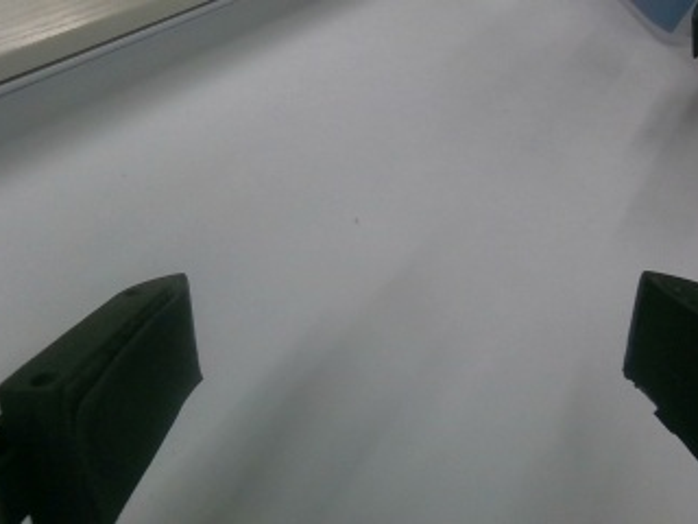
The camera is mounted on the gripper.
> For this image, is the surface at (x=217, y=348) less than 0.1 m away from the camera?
No.
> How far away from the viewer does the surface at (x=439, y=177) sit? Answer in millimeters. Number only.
192
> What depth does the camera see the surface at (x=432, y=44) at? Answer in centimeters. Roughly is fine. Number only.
24
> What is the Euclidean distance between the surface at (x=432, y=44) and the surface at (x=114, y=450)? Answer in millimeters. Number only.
233
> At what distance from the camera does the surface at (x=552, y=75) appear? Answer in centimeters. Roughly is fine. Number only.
24
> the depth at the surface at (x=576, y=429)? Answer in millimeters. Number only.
145
